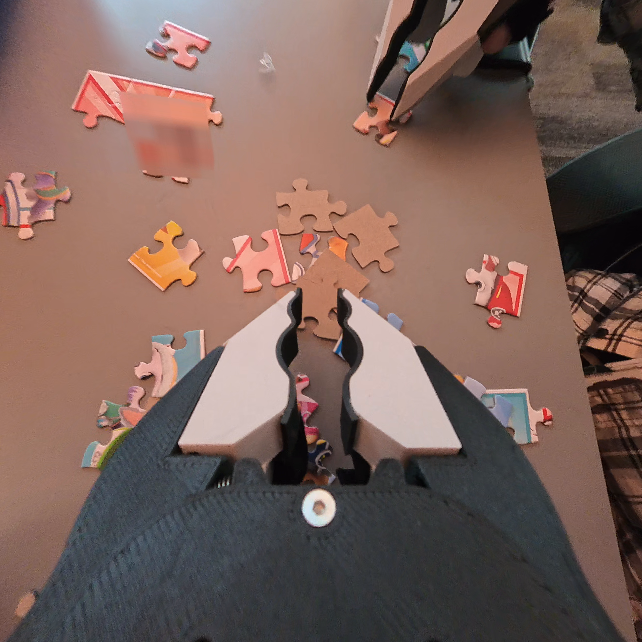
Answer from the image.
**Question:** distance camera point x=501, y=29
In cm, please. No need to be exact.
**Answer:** Roughly 18 cm.

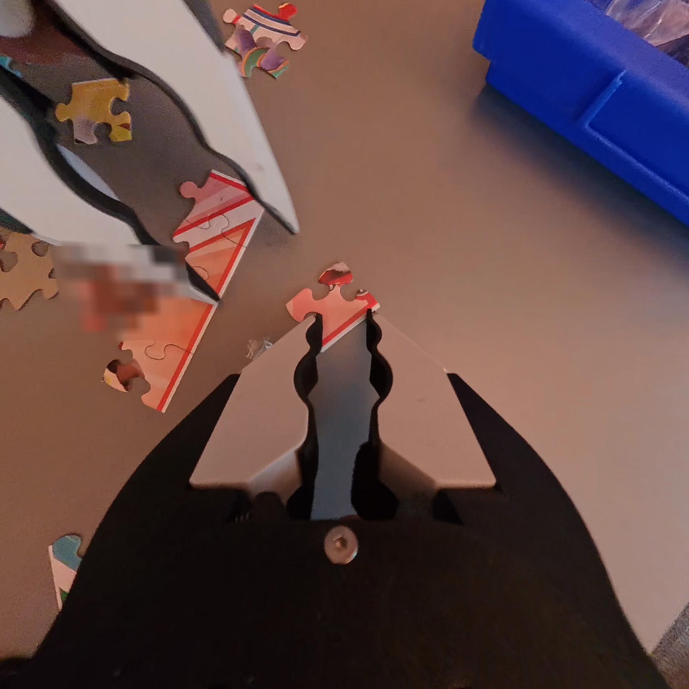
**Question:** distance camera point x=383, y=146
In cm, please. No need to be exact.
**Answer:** Roughly 16 cm.

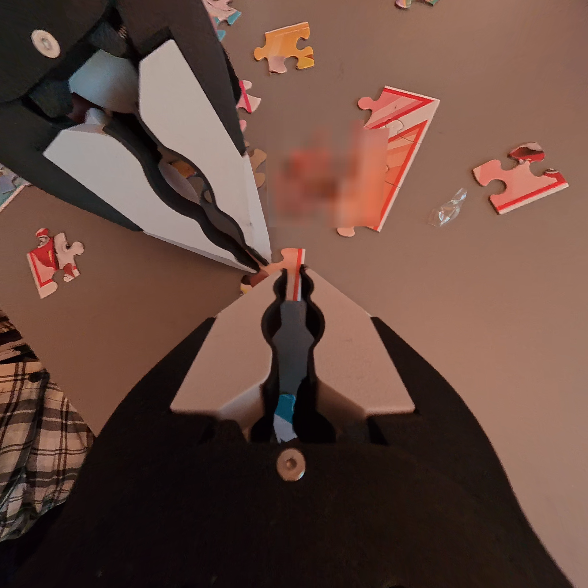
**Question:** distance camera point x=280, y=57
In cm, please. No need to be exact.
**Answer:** Roughly 18 cm.

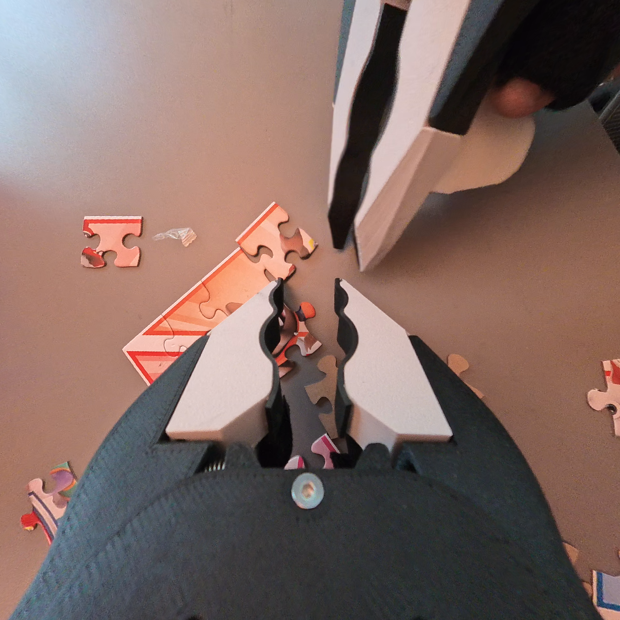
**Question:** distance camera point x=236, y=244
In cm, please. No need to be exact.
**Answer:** Roughly 16 cm.

